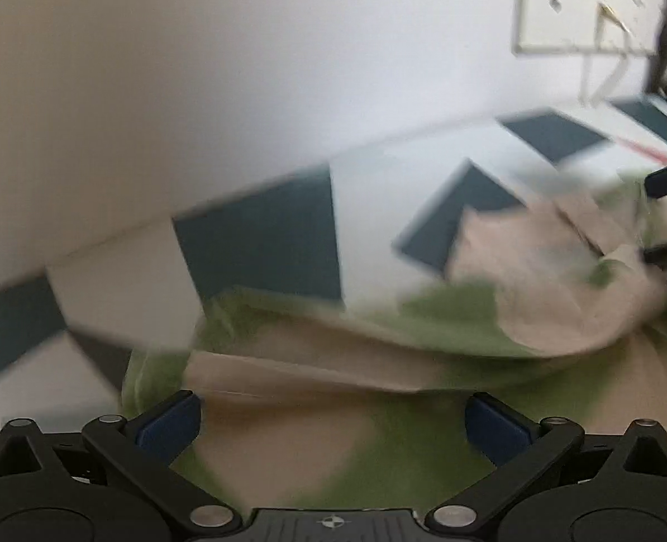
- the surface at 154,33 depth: 189 millimetres
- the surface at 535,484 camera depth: 67 millimetres
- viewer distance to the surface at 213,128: 243 millimetres
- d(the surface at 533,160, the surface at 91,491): 322 millimetres
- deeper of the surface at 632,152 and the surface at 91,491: The surface at 632,152
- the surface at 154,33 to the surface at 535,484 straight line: 255 millimetres
